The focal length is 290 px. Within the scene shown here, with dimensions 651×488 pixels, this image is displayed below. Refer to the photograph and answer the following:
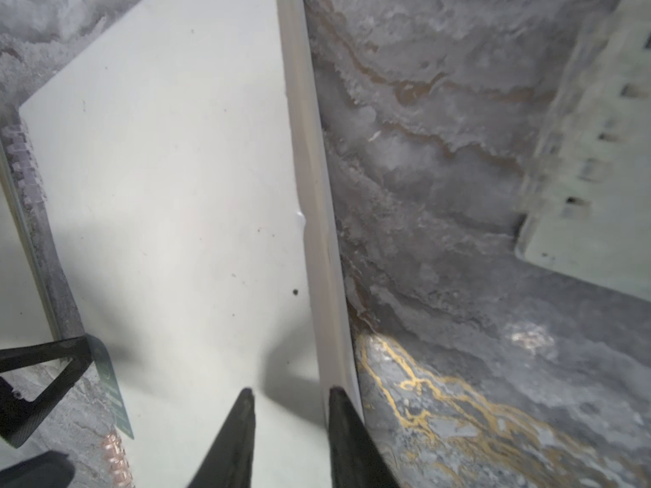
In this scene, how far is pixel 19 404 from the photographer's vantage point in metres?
0.17

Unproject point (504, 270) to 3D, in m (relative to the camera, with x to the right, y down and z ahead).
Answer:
(0.057, 0.008, 0.100)

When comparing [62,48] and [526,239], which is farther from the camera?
[62,48]

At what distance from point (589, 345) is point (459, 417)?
48 millimetres

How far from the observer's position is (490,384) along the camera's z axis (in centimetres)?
10.9

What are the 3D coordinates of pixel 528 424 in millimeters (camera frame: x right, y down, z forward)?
(70, 59, 109)

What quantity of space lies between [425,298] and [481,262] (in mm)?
21

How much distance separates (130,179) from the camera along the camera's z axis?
11.8 cm

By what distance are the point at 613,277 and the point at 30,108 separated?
0.28m

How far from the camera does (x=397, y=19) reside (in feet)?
0.31

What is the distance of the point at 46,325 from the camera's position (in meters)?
0.20

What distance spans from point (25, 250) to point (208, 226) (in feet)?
0.63

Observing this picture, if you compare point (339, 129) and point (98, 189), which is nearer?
point (339, 129)

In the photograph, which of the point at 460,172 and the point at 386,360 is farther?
the point at 386,360

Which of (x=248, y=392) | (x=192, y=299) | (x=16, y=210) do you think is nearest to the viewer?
(x=248, y=392)

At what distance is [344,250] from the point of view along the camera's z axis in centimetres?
11.4

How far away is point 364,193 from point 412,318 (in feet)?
0.15

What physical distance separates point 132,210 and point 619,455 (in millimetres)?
197

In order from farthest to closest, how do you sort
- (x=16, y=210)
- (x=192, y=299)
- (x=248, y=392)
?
(x=16, y=210), (x=192, y=299), (x=248, y=392)

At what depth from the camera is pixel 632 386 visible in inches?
3.84

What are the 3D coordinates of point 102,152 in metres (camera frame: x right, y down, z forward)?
(-0.106, -0.041, 0.126)

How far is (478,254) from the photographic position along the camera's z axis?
101 millimetres

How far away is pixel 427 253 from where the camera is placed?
0.11 m
